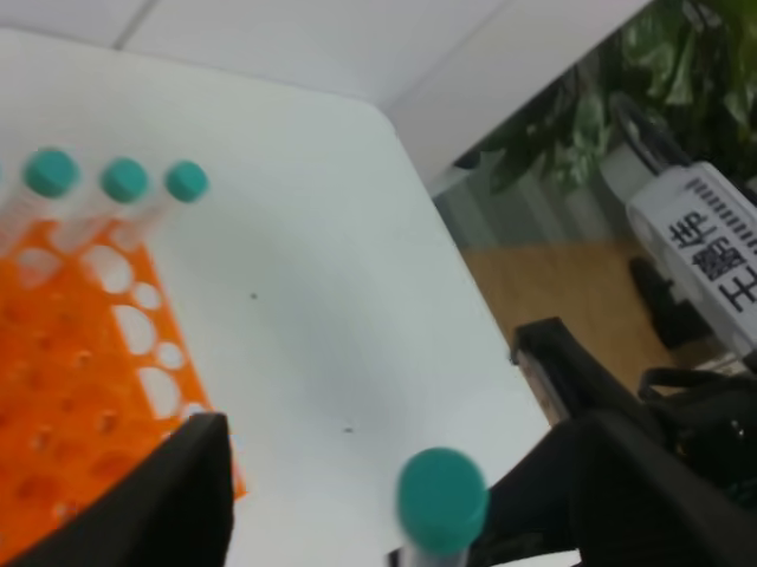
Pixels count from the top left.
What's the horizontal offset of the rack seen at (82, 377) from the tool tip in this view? 15.6 cm left to line up with the rack seen at (82, 377).
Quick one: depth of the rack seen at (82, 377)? Approximately 36.8 cm.
